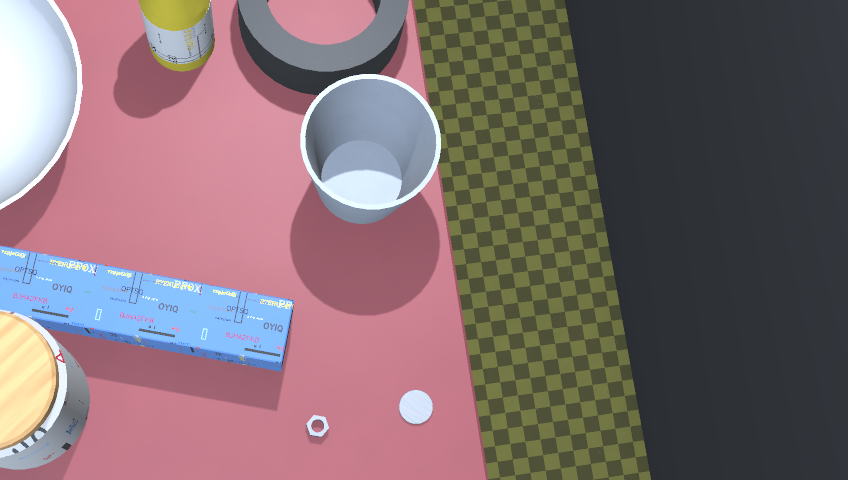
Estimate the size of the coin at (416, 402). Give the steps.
Actual span ≈ 2.1 cm
Endpoints: (416, 390), (416, 423)
Span in pixels = 423 − 390 = 33 px
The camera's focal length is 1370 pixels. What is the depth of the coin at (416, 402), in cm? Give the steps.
Depth = focal length × actual span ÷ span in pixels = 1370 × 2.1 ÷ 33 = 87.2 cm
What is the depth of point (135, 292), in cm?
84.5
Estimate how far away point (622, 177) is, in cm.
159.2
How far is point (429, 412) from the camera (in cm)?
88.7
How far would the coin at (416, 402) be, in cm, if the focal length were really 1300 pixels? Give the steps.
Depth = focal length × actual span ÷ span in pixels = 1300 × 2.1 ÷ 33 = 82.7 cm
